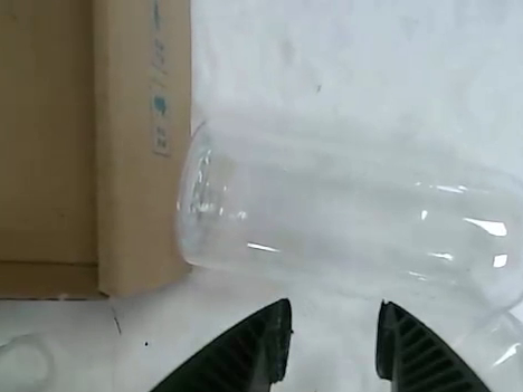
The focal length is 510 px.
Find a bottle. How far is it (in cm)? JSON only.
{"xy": [283, 204], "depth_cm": 16.9}
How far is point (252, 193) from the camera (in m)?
0.17
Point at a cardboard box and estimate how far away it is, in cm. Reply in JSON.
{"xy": [77, 82], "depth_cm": 17.5}
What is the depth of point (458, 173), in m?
0.16
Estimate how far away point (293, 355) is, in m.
0.17
